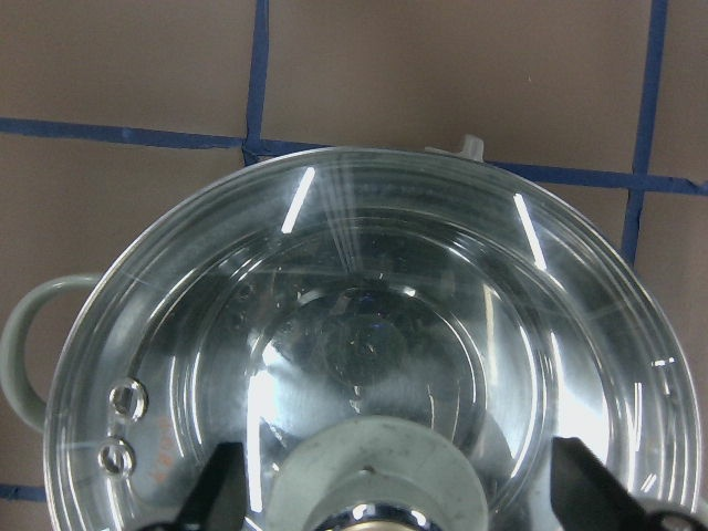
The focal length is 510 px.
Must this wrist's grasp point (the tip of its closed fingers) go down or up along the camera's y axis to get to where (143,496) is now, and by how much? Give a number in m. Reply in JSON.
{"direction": "down", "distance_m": 0.033}

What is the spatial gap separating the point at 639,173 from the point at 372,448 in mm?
260

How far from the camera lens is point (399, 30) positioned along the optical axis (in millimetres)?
308

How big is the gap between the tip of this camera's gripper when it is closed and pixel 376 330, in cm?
9.2

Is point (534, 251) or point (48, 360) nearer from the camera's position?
point (534, 251)

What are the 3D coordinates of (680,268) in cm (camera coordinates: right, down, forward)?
(20.4, 0.1, 32.0)

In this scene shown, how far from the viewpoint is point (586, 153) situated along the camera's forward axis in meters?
0.314

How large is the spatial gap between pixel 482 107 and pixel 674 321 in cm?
18.1

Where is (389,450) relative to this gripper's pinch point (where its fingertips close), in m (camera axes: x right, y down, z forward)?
(-0.002, -0.003, -0.007)

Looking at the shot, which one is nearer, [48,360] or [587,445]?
[587,445]

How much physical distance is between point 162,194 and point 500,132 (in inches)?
8.33

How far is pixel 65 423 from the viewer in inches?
7.45

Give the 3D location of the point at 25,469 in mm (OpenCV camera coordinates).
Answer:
(-214, 132, 332)

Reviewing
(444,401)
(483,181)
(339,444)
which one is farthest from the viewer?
(444,401)

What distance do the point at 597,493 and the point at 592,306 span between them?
102 mm

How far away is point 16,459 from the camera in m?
0.331

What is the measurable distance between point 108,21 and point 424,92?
19.5 cm

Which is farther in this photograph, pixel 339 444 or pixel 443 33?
pixel 443 33

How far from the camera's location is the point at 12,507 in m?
0.334

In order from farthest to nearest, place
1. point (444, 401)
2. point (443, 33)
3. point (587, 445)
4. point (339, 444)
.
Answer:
point (443, 33), point (444, 401), point (587, 445), point (339, 444)

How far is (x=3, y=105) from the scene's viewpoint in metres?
0.312

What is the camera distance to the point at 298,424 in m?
0.241

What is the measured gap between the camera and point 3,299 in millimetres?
322

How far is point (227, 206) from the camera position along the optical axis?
190 millimetres

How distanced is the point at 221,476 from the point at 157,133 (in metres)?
0.247

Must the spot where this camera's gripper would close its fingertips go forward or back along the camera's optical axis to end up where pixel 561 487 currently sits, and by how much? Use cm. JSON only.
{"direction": "back", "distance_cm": 2.3}

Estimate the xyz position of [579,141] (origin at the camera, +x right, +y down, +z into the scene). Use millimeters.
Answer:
(137, -77, 314)
